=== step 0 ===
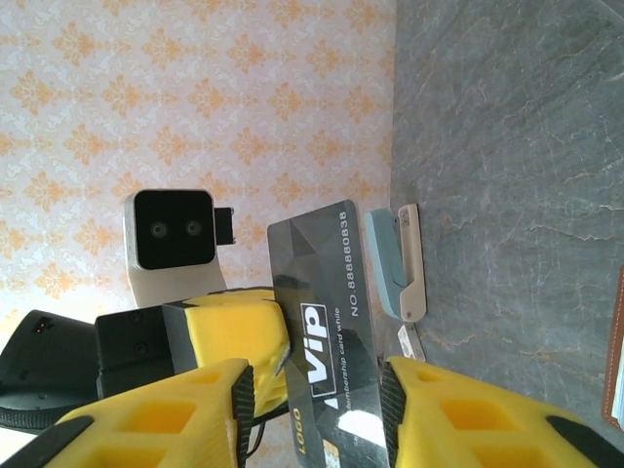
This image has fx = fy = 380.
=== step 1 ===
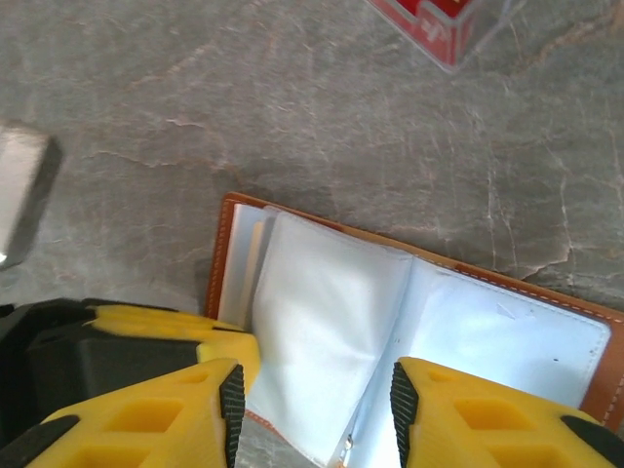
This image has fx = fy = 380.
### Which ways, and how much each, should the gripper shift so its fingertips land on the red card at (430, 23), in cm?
Right by 4 centimeters, up by 8 centimeters, forward by 8 centimeters.

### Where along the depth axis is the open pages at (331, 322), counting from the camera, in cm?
15 centimeters.

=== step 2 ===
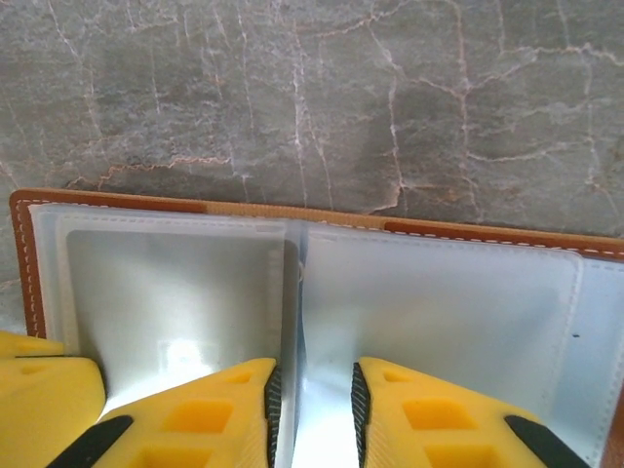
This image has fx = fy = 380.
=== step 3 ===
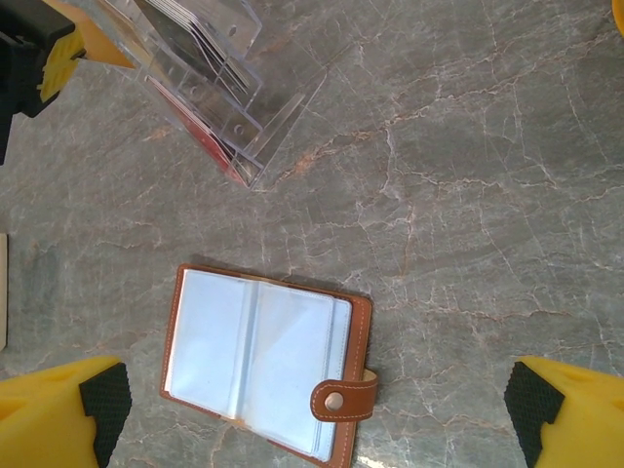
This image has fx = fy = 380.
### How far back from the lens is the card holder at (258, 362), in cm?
25 centimeters.

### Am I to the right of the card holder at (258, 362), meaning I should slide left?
Yes.

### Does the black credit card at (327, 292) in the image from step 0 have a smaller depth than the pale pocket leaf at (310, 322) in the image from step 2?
No.

